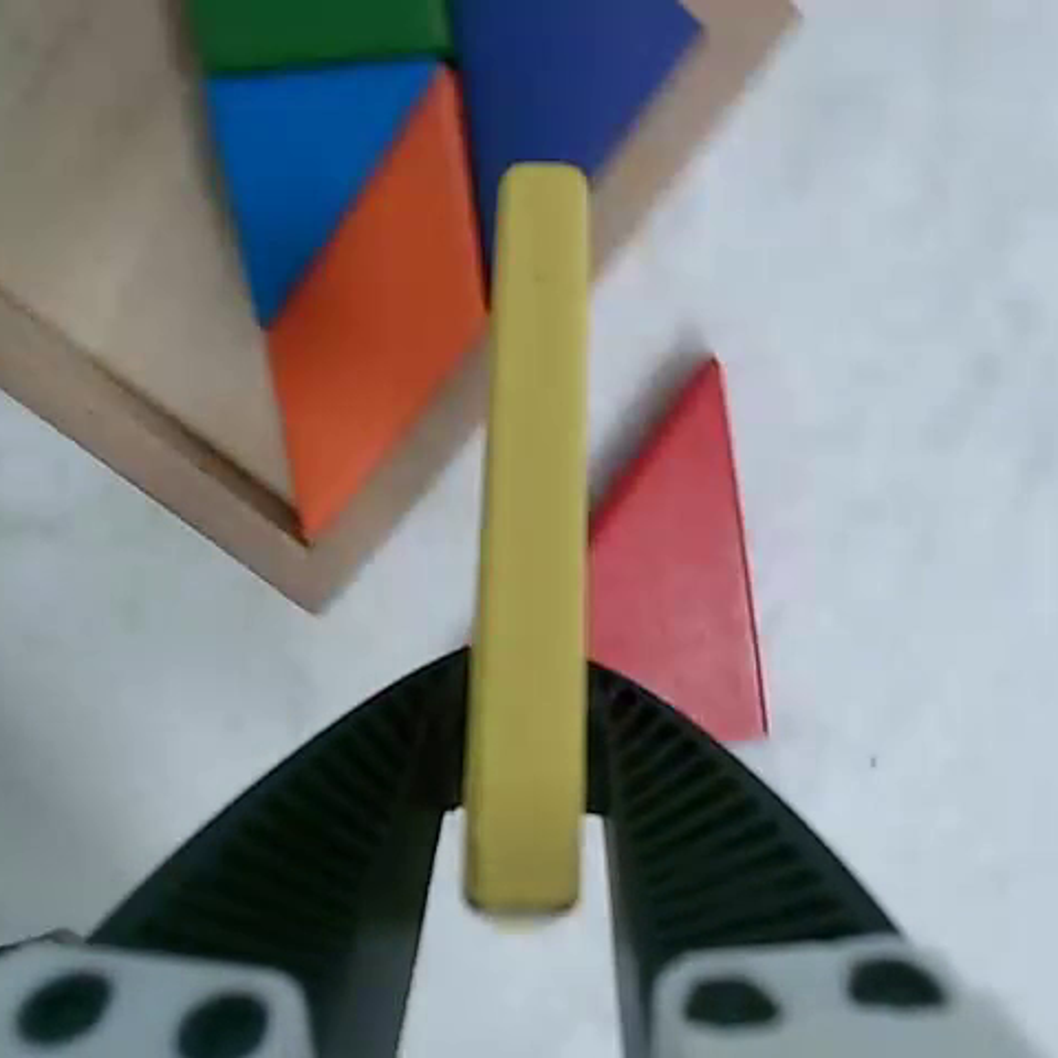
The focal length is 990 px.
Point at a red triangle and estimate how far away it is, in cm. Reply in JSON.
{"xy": [668, 567], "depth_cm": 16.9}
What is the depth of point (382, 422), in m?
0.158
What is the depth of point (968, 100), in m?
0.150
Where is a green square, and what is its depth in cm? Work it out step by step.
Pixel: (241, 34)
Opposite edges: (195, 36), (450, 36)
Span in the image = 450 - 195 = 255 px
Real span ≈ 3.5 cm
Distance from the camera = focal length * real span / span in the image = 990 * 3.5 / 255 = 13.6 cm
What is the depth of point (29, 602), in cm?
18.1
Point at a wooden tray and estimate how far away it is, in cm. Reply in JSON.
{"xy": [20, 203], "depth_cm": 15.3}
